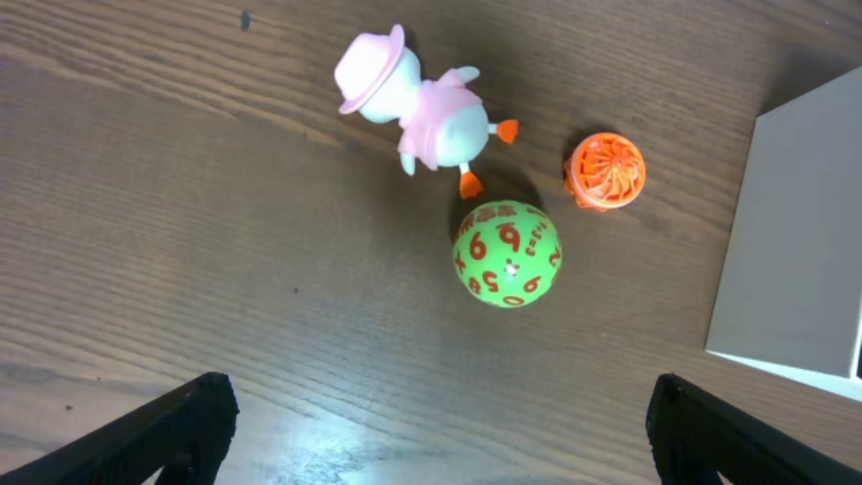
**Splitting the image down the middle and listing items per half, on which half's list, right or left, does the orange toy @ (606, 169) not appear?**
Left.

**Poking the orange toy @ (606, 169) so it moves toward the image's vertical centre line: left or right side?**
Right.

